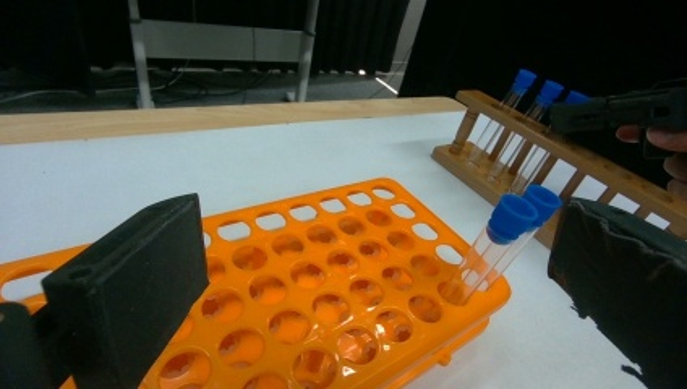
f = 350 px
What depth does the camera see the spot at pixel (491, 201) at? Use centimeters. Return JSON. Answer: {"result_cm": 37.0}
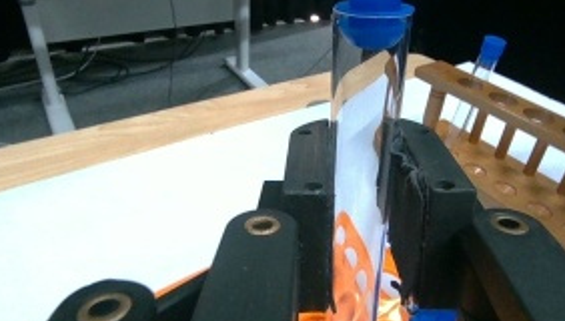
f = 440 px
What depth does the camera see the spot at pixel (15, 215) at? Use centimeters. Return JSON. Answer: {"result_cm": 32.3}
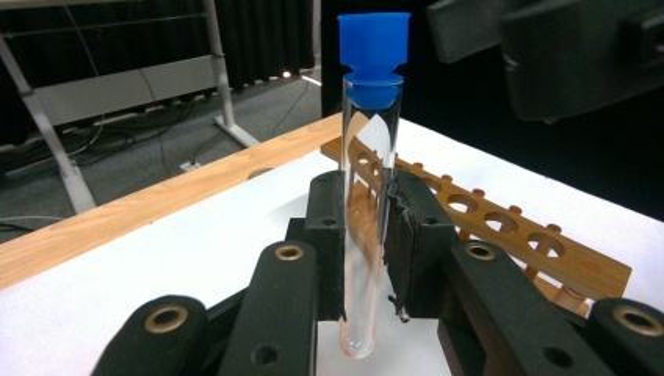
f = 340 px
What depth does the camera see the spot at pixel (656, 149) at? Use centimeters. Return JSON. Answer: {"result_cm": 70.0}
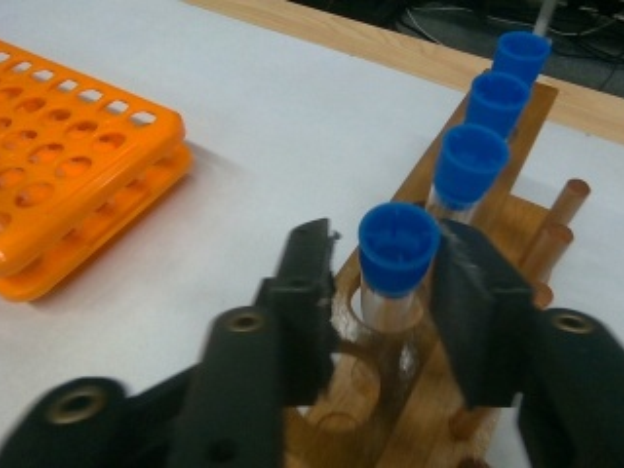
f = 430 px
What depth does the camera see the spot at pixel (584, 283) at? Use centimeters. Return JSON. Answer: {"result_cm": 21.5}
